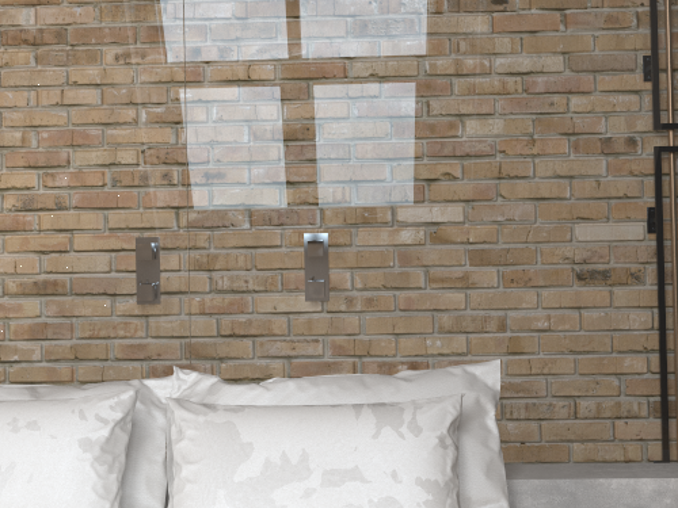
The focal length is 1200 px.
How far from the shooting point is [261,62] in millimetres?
3368

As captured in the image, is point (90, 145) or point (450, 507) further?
point (90, 145)

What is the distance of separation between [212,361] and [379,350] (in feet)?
1.54

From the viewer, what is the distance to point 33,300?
3384 mm

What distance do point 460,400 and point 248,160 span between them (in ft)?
3.04

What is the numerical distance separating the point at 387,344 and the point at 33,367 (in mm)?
1003

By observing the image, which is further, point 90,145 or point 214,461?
point 90,145

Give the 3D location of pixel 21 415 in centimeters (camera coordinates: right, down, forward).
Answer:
(-76, 39, 287)

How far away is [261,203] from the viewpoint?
11.1ft

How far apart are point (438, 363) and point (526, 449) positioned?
34 centimetres

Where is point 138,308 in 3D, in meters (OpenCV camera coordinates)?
(-0.57, 0.15, 3.38)

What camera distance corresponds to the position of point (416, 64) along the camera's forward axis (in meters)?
3.37

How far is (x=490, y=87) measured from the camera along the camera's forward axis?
3364 mm

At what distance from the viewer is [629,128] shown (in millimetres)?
3363

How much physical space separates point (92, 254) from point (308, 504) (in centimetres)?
106

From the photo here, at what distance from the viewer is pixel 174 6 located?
3369mm

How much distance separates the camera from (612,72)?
11.0ft

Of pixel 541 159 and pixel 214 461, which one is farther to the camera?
pixel 541 159

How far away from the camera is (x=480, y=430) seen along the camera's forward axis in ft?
10.0

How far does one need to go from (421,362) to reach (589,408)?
0.48 metres

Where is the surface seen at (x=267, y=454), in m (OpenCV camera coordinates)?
(-0.17, 0.47, 2.81)
